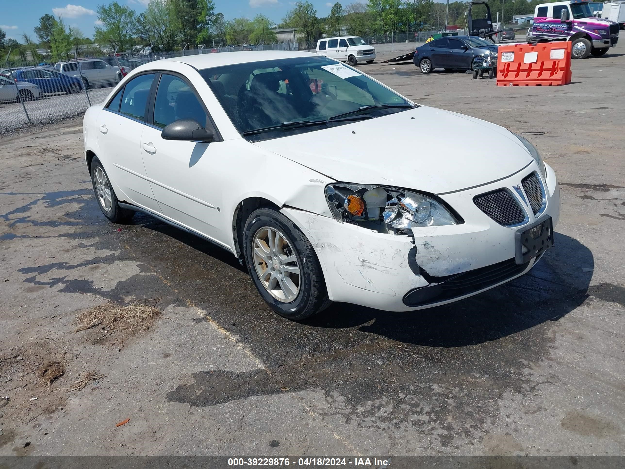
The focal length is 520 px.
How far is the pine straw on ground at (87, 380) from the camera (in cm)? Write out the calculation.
Endpoints: (66, 391), (101, 373)
Physical size ≈ 23.2 cm
Apparent size = √((101 − 66)² + (391 − 373)²) = 39 px
Distance = focal length × physical size ÷ apparent size = 520 × 23.2 ÷ 39 = 309.3 cm
